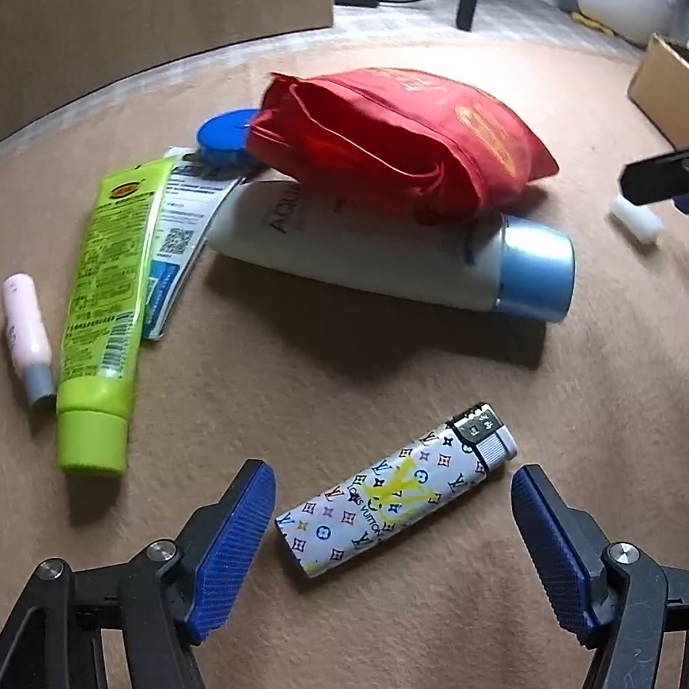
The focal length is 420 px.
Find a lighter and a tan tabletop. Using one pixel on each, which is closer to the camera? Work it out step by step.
Lighter: pixel (397, 494), depth ≈ 12.4 cm
Tan tabletop: pixel (629, 368), depth ≈ 16.1 cm
Compare the depths: 12.4 < 16.1
Closer to the camera: lighter
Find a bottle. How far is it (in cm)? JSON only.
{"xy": [392, 246], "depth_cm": 14.4}
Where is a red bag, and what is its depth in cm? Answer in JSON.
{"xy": [392, 144], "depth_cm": 11.9}
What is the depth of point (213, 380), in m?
0.15
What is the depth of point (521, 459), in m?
0.14
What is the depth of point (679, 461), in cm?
14.6
